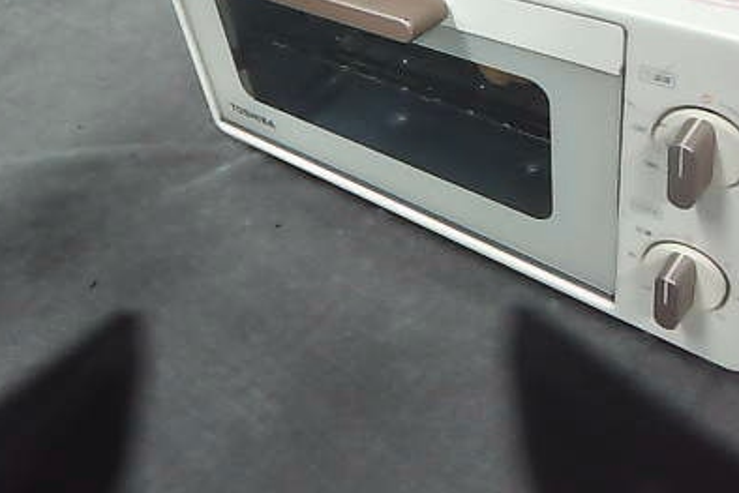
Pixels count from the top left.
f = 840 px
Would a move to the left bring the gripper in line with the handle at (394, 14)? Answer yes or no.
No.
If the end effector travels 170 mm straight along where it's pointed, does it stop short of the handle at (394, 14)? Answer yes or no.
Yes.
